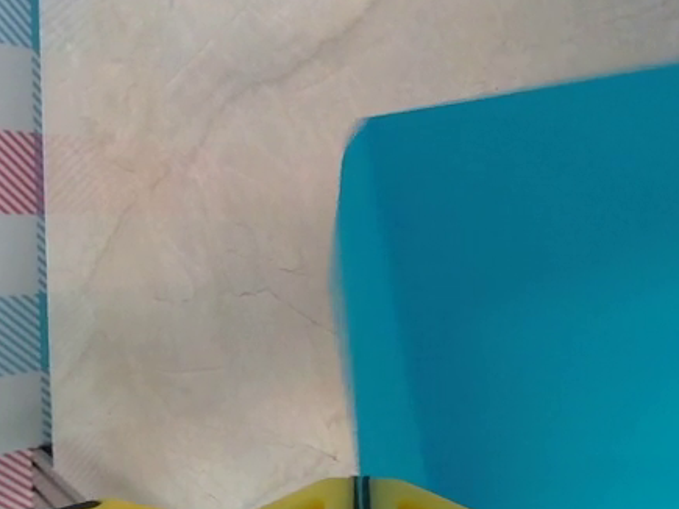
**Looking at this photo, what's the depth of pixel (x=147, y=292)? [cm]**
46.7

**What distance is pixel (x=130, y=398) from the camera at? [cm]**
49.8

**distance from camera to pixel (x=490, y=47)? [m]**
0.247

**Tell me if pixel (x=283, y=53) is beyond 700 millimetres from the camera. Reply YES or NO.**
NO

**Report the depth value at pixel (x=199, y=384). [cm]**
41.9

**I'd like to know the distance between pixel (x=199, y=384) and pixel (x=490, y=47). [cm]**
29.0

